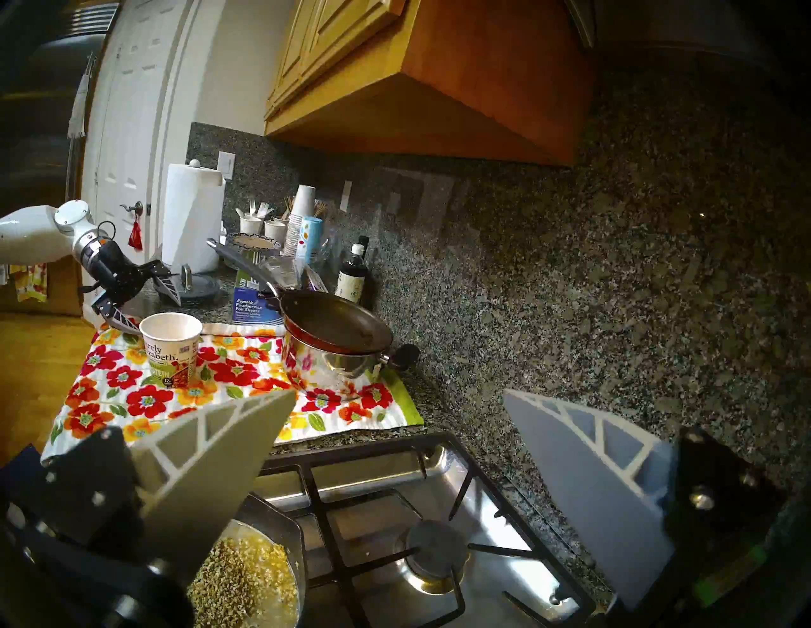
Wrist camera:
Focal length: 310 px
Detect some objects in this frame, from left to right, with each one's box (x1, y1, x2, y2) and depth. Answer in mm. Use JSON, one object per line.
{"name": "floral towel", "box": [42, 324, 423, 460], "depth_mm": 394}
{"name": "white paper cup", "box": [139, 312, 202, 388], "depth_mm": 403}
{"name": "paper towel roll", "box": [162, 164, 225, 273], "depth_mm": 725}
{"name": "pan with oats", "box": [187, 495, 307, 628], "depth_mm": 191}
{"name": "black frying pan", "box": [206, 238, 393, 355], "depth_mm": 584}
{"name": "stainless steel pot", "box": [207, 239, 419, 402], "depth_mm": 468}
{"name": "blue foil box", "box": [232, 271, 283, 324], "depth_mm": 639}
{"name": "white paper cup", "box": [240, 216, 263, 235], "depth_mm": 1229}
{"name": "gas stove", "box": [253, 434, 595, 628], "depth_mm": 320}
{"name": "white paper cup", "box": [264, 218, 287, 245], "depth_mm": 1251}
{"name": "white paper cup", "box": [291, 185, 316, 216], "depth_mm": 1079}
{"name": "blue cup", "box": [295, 217, 323, 263], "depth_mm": 969}
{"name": "dark glass bottle", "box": [335, 243, 368, 303], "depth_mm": 794}

